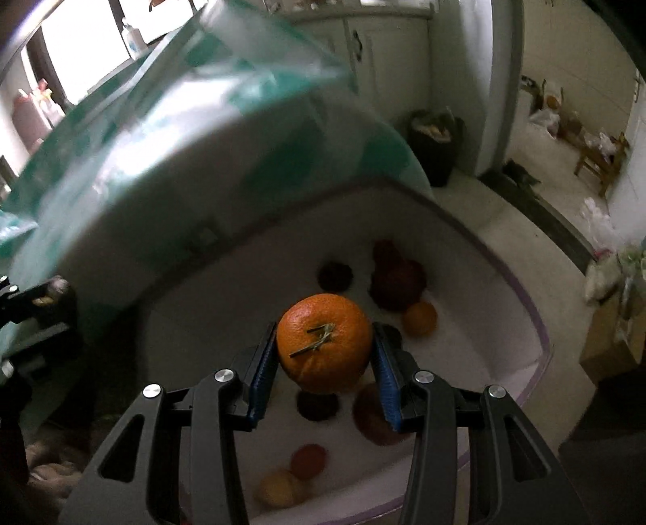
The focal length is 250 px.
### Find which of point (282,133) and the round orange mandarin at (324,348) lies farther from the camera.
Point (282,133)

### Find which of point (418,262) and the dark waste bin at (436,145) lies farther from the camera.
The dark waste bin at (436,145)

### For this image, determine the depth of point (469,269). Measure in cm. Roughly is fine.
About 21 centimetres

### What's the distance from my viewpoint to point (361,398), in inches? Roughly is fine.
About 8 inches

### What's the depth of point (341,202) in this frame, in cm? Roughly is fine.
About 26 centimetres

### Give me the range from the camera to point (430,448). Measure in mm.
About 46 millimetres

